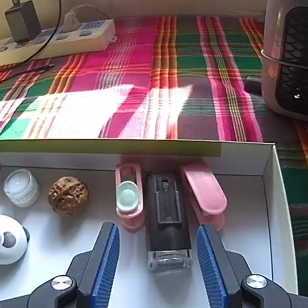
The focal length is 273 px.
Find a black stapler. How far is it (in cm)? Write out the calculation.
Pixel: (167, 214)
Edge pixels: (146, 221), (186, 219)
Size in pixels = sqrt((186 - 146)^2 + (221 - 219)^2) = 40 px
Physical size: about 2.4 cm
Depth = focal length * physical size / size in pixels = 273 * 2.4 / 40 = 16.4 cm
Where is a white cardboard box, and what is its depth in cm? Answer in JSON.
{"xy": [280, 219], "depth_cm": 14.9}
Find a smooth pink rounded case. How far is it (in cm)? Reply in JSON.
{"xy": [204, 195], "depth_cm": 16.5}
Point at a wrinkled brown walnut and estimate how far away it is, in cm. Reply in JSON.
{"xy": [69, 195], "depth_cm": 17.9}
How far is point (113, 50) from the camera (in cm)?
37.0
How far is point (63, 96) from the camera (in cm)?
29.9
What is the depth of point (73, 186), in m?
0.182
